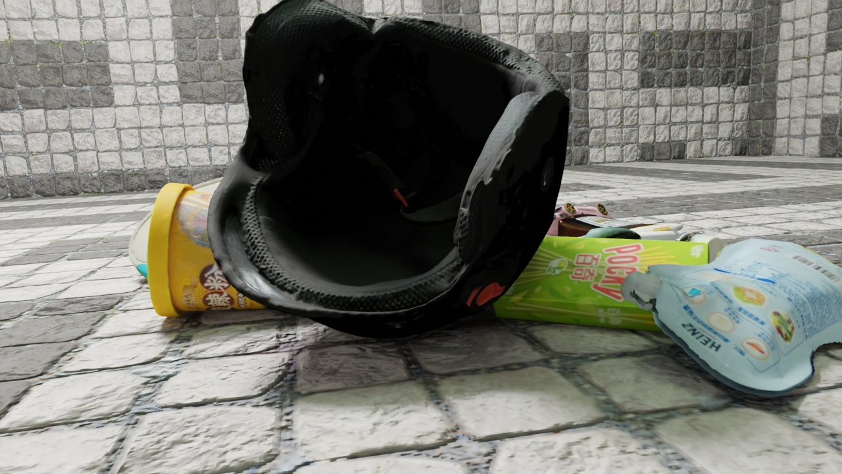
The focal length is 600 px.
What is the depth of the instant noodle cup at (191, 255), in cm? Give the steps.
Edges: (177, 183), (177, 316)
Physical size ≈ 11.9 cm
Size in the image = 316 - 183 = 133 px
Distance = focal length * physical size / size in the image = 600 * 11.9 / 133 = 53.7 cm
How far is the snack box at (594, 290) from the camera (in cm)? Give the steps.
Edges: (493, 308), (721, 244)
Physical size ≈ 18.8 cm
Size in the image = sqrt((721 - 493)^2 + (308 - 244)^2) = 237 px
Distance = focal length * physical size / size in the image = 600 * 18.8 / 237 = 47.6 cm
